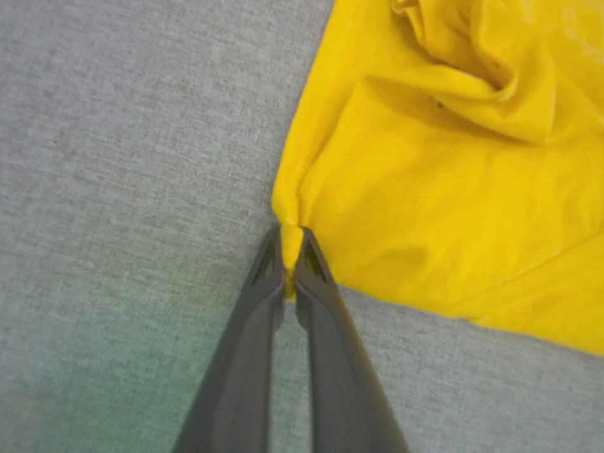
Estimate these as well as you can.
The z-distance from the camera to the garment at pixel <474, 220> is ten centimetres.
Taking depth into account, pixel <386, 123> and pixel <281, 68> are four centimetres apart.
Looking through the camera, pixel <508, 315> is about eleven centimetres away.
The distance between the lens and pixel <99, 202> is nine centimetres.
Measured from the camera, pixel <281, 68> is ten centimetres away.
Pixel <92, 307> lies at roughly nine centimetres from the camera.
